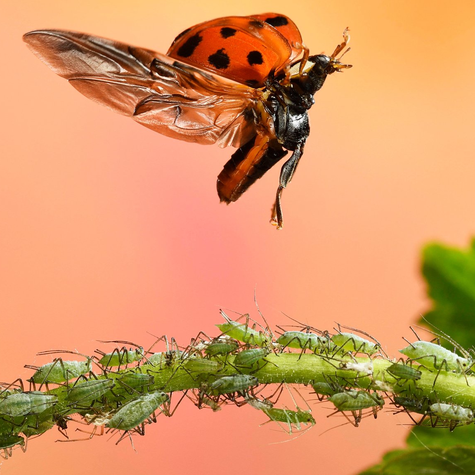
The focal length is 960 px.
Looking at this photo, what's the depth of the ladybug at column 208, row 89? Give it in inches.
1.4 inches.
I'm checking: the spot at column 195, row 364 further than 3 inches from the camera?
No.
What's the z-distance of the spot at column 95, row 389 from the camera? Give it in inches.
1.4 inches.
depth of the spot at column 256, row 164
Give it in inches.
1.6 inches.
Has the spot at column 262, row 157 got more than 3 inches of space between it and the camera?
No.
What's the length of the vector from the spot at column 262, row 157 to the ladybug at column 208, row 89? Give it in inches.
0.2 inches.
